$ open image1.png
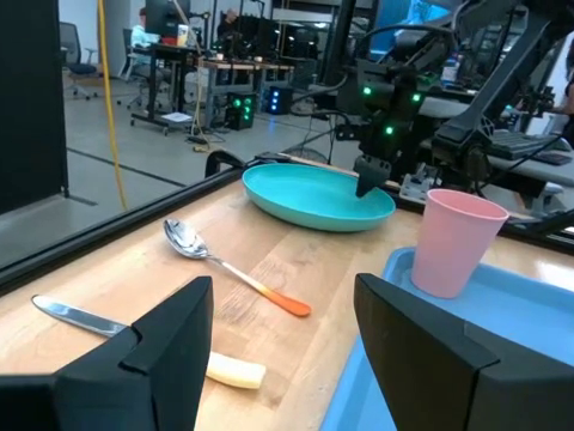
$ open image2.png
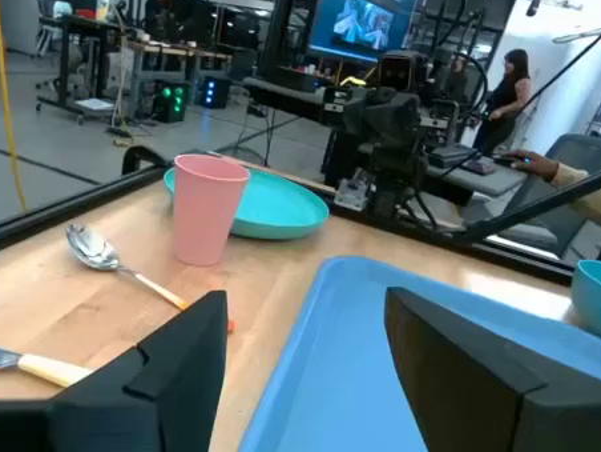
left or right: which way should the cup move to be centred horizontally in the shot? right
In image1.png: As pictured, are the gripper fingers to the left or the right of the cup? left
